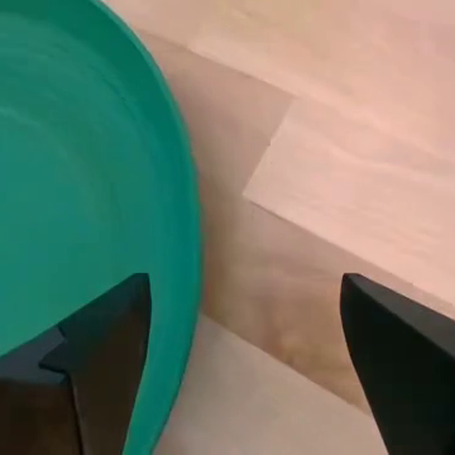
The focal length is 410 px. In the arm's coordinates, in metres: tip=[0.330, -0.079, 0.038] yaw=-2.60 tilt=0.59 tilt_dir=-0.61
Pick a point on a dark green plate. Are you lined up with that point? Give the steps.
Dark green plate: at (0, 177)
Where the gripper would land: (274, 300)
Gap right in the image ≈ -0.119 m
Gap up in the image ≈ 0.053 m
Image right, in the arm's axes = (cos(yaw), sin(yaw)) = (cos(-2.60), sin(-2.60)) = (-0.857, -0.516)
Image up, in the arm's axes = (-sin(yaw), cos(yaw)) = (0.516, -0.857)
Move = gap right * image right + gap up * image up = -0.119 * (-0.857, -0.516) + 0.053 * (0.516, -0.857) = (0.129, 0.016) m
Target = tip + move = (0.330, -0.079) + (0.129, 0.016) = (0.459, -0.063) m
Distance to move = sqrt(0.129^2 + 0.016^2) = 0.130 m
Lined up (within 0.02 m)? 0.130 >= 0.02, so no
